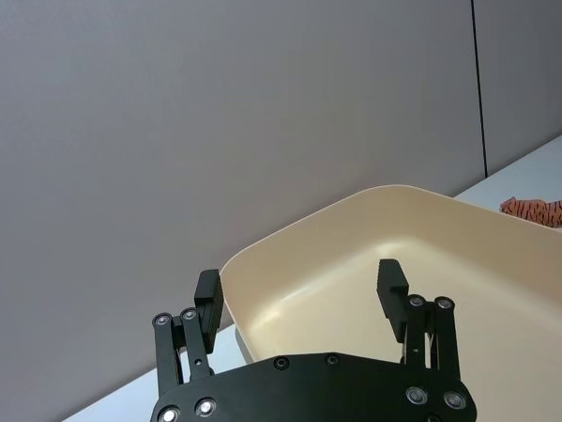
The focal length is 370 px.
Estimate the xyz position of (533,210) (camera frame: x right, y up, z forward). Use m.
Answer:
(0.261, 0.001, 0.379)

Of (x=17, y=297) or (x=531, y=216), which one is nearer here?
(x=17, y=297)

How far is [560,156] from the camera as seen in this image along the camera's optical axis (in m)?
0.552

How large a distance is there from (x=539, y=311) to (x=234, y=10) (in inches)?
14.92

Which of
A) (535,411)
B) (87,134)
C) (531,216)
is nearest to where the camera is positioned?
(535,411)

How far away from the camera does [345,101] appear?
0.414m

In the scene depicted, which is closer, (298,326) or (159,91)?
(159,91)

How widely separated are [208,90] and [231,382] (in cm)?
28.6

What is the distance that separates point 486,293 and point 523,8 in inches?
15.91

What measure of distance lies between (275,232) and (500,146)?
38.4 cm

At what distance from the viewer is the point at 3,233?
0.998ft

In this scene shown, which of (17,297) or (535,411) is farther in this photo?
(17,297)

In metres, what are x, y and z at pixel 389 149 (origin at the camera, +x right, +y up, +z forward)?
(0.137, 0.077, 0.462)

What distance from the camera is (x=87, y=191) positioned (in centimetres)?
32.4

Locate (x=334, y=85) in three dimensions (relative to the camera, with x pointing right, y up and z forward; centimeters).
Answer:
(5.9, 13.7, 40.2)

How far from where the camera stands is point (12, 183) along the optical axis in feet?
0.975

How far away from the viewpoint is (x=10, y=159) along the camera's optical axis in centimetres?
29.2

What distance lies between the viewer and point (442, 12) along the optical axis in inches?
17.24

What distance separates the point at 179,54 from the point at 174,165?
0.101 m

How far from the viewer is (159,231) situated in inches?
14.30

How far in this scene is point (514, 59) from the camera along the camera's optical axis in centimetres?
51.2

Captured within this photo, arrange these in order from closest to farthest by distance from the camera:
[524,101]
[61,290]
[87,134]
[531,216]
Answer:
[87,134] < [61,290] < [531,216] < [524,101]

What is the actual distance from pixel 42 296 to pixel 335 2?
40.1 centimetres
